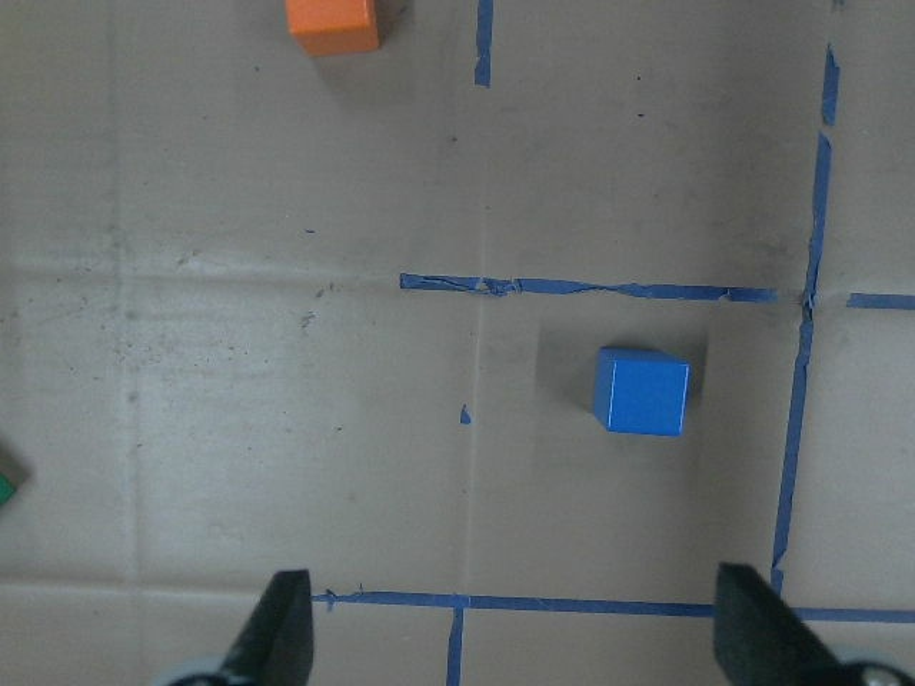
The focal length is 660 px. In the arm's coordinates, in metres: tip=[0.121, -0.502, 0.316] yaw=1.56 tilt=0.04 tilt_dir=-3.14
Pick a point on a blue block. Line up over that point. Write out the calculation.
Blue block: pixel (639, 389)
Going straight down, the gripper lands at: (479, 392)
Offset right in the picture ≈ 0.102 m
Offset up in the picture ≈ 0.007 m
Picture right, in the arm's axes = (cos(yaw), sin(yaw)) = (cos(1.56), sin(1.56)) = (0.011, 1.000)
Picture up, in the arm's axes = (-sin(yaw), cos(yaw)) = (-1.000, 0.011)
Move = offset right * picture right + offset up * picture up = 0.102 * (0.011, 1.000) + 0.007 * (-1.000, 0.011) = (-0.006, 0.102) m
Goal = tip + move = (0.121, -0.502) + (-0.006, 0.102) = (0.115, -0.400) m
Distance to move = sqrt((-0.006)^2 + 0.102^2) = 0.102 m
Lined up already (within 0.02 m)? 0.102 >= 0.02, so no
